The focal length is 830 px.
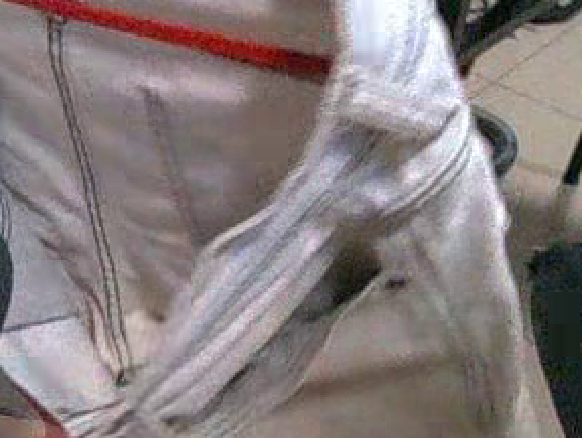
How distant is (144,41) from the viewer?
0.307 meters

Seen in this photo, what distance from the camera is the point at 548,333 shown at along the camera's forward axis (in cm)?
10.4

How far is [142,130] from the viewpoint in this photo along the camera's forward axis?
1.079ft

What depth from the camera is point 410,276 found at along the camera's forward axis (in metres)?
0.301

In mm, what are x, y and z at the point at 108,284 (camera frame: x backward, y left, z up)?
(-399, 90, -33)

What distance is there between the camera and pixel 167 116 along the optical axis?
1.047ft

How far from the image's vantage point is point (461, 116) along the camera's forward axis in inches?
10.30

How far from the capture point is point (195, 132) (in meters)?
0.319

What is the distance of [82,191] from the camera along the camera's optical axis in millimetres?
370

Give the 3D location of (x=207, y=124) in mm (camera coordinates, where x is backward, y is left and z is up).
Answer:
(-315, 32, 36)

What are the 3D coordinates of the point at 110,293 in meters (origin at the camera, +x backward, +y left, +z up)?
(-0.401, 0.089, -0.037)

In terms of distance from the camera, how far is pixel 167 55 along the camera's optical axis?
0.307 metres
